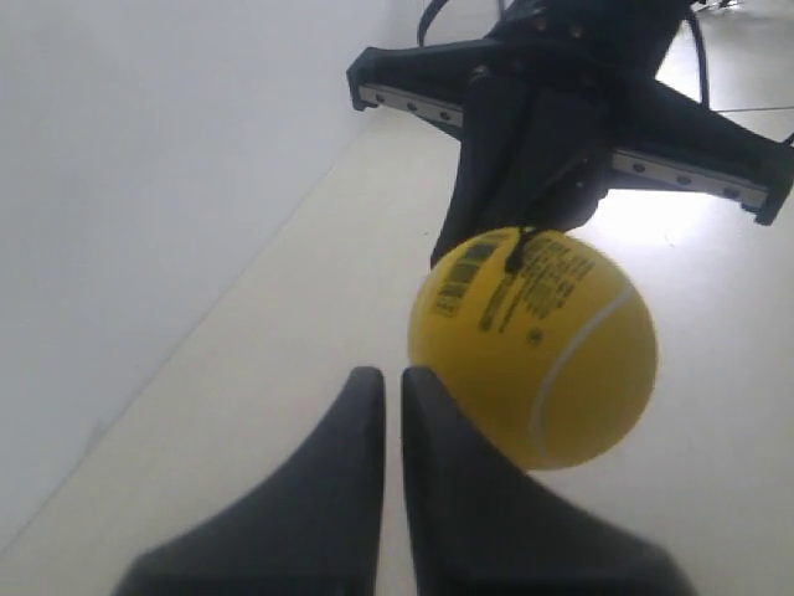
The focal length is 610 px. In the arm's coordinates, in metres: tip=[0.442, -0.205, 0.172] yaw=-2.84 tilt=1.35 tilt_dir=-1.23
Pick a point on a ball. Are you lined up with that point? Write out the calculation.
Ball: at (498, 344)
Where the gripper would land if lowered vertically: below the picture
Offset right in the picture ~ 0.021 m
Offset up in the picture ~ 0.018 m
Picture right, in the arm's axes = (cos(yaw), sin(yaw)) = (cos(-2.84), sin(-2.84)) = (-0.955, -0.297)
Picture up, in the arm's axes = (-sin(yaw), cos(yaw)) = (0.297, -0.955)
Move = offset right * picture right + offset up * picture up = 0.021 * (-0.955, -0.297) + 0.018 * (0.297, -0.955) = (-0.015, -0.023) m
New position = tip + move = (0.442, -0.205) + (-0.015, -0.023) = (0.427, -0.228) m
Length of the move = sqrt((-0.015)**2 + (-0.023)**2) = 0.027 m
Lined up (within 0.02 m)? 0.027 >= 0.02, so no
